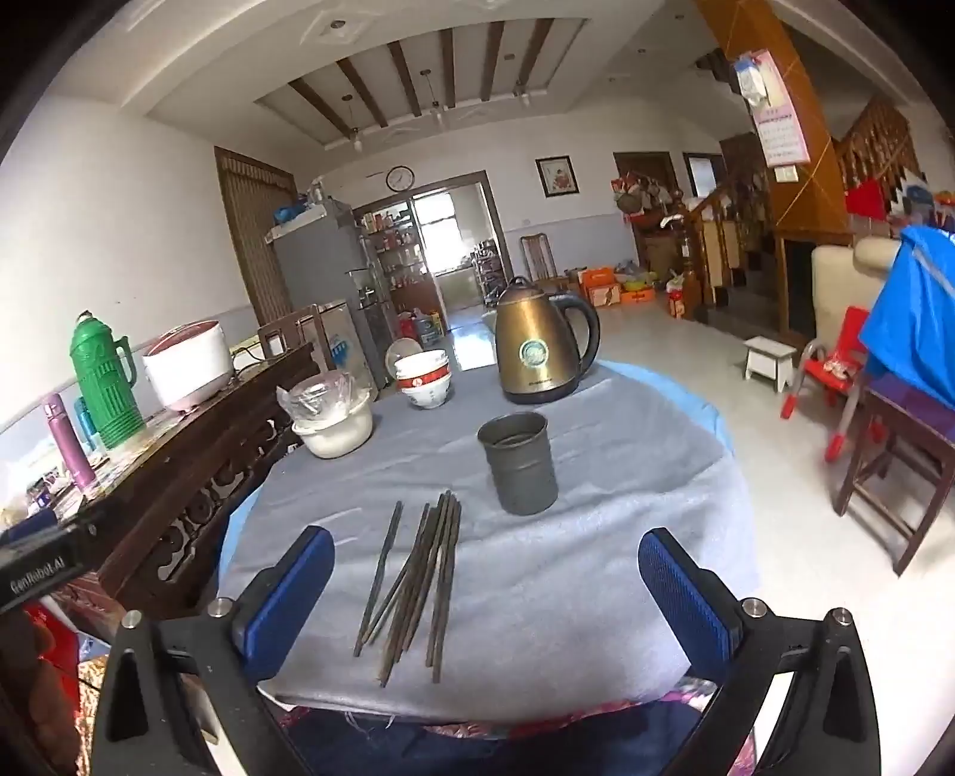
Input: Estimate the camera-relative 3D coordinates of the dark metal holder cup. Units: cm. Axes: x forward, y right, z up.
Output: (39.6, 4.2, -4.5)
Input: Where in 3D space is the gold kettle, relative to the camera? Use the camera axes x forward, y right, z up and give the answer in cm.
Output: (65.5, 10.0, 12.4)
